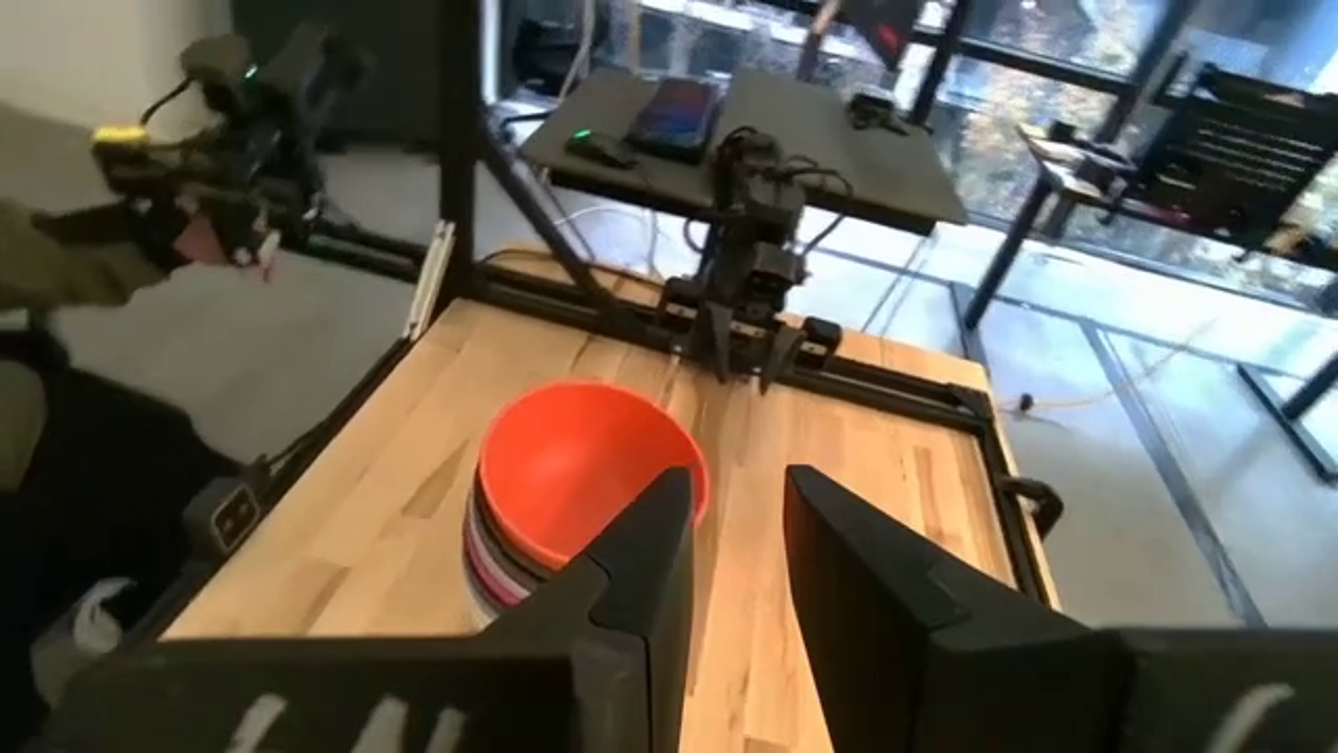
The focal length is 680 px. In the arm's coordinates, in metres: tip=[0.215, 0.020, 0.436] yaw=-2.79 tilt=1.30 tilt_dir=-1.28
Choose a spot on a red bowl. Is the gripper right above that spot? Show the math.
Red bowl: pixel (588, 480)
Going straight down, the gripper lands: below the image
Error right in the image ~ -0.020 m
Error up in the image ~ 0.267 m
Image right, in the arm's axes = (cos(yaw), sin(yaw)) = (cos(-2.79), sin(-2.79)) = (-0.939, -0.344)
Image up, in the arm's axes = (-sin(yaw), cos(yaw)) = (0.344, -0.939)
Move = error right * image right + error up * image up = -0.020 * (-0.939, -0.344) + 0.267 * (0.344, -0.939) = (0.111, -0.244) m
Target = tip + move = (0.215, 0.020) + (0.111, -0.244) = (0.326, -0.224) m
Distance to move = sqrt(0.111**2 + (-0.244)**2) = 0.268 m
Lined up (within 0.02 m)? 0.268 >= 0.02, so no
